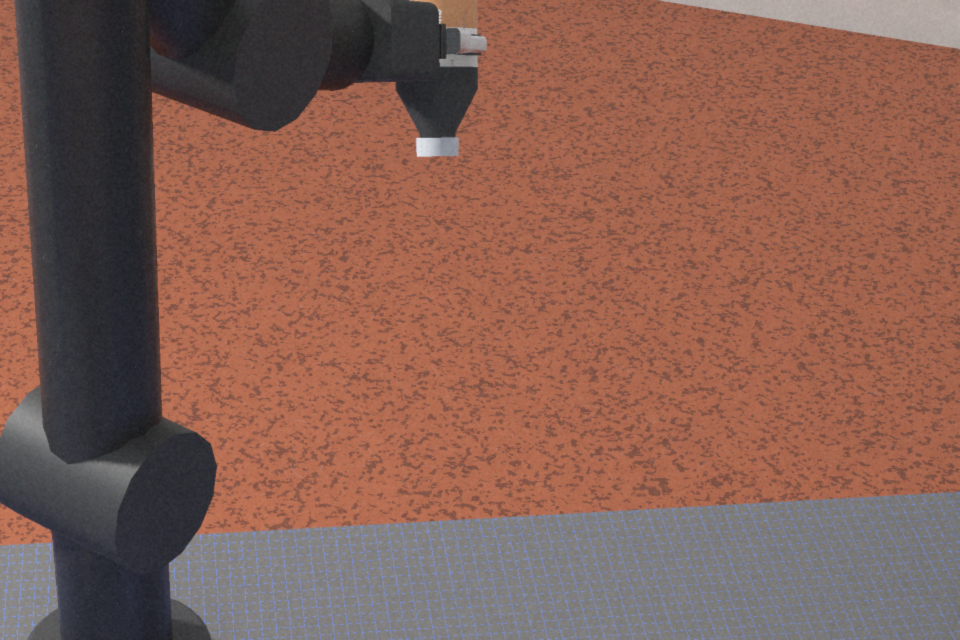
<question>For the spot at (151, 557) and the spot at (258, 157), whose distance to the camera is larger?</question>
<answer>the spot at (258, 157)</answer>
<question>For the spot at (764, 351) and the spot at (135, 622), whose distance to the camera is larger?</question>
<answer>the spot at (764, 351)</answer>
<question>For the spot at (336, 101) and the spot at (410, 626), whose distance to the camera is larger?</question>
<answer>the spot at (336, 101)</answer>
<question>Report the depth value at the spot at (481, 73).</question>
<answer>3.76 m</answer>
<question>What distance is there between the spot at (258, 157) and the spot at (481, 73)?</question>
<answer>0.49 m</answer>
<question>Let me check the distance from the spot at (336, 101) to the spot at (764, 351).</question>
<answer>0.98 m</answer>
